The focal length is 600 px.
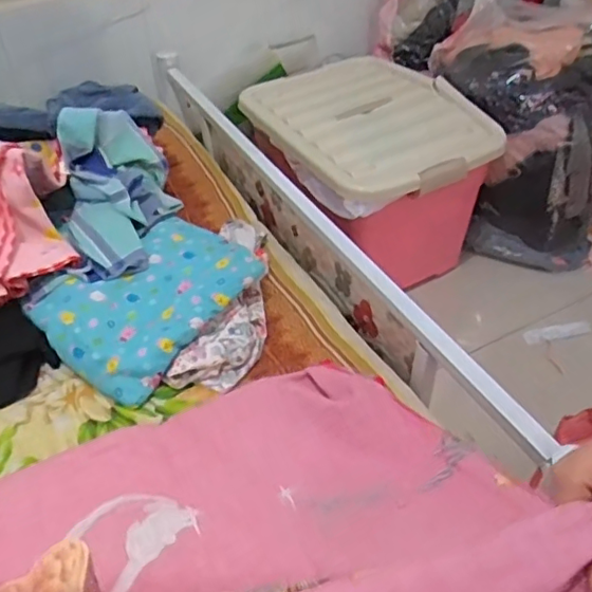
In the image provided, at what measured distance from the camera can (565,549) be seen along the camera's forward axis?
285 mm

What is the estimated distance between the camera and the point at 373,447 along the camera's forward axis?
0.64 meters

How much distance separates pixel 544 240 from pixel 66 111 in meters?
1.22

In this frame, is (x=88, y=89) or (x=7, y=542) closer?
(x=7, y=542)

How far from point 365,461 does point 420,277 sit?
102.1 cm

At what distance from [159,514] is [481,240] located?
4.368 feet

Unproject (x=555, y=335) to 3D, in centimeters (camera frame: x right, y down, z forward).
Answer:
(62.6, 9.6, 144.9)

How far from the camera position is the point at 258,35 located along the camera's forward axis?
155.4 centimetres

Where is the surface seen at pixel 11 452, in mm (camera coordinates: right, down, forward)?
(-330, 182, 696)

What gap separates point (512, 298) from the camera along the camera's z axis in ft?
5.65

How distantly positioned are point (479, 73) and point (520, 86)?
0.325 feet

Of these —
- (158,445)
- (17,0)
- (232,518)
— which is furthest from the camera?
(17,0)

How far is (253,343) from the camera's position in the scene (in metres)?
0.80

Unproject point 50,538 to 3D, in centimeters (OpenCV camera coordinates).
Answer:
(-23.7, 23.4, 57.9)

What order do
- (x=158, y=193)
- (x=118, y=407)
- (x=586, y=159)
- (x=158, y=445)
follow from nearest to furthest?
1. (x=158, y=445)
2. (x=118, y=407)
3. (x=158, y=193)
4. (x=586, y=159)

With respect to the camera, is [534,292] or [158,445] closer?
[158,445]

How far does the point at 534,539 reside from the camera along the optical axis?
292mm

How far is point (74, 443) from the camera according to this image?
0.70m

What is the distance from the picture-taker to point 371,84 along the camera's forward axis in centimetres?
155.7

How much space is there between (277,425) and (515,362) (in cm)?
99.3

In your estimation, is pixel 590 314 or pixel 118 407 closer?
pixel 118 407

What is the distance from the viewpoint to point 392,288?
77.7 cm

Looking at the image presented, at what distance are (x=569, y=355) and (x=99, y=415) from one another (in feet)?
3.65
